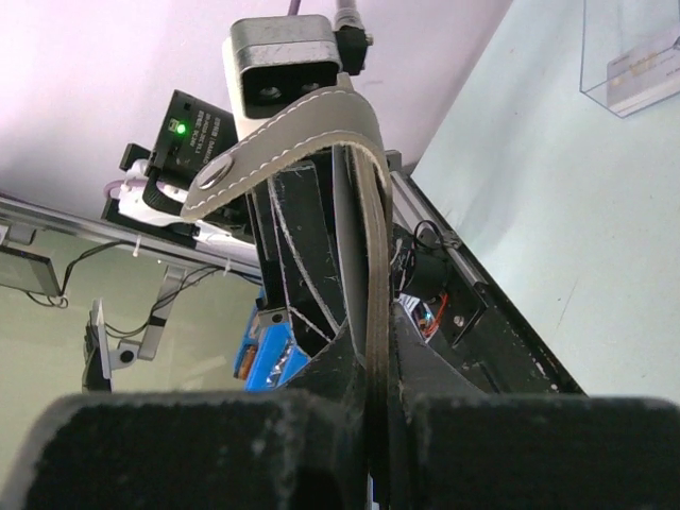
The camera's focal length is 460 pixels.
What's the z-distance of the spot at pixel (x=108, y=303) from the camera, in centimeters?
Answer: Around 91.4 centimeters
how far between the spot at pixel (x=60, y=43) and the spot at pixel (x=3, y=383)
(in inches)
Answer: Around 37.9 inches
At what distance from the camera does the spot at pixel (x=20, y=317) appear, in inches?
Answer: Around 46.1 inches
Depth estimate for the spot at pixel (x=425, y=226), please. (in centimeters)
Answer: Around 70.2 centimeters
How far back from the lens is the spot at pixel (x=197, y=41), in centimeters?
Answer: Around 69.0 centimeters
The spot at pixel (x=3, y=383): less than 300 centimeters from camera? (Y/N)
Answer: Y
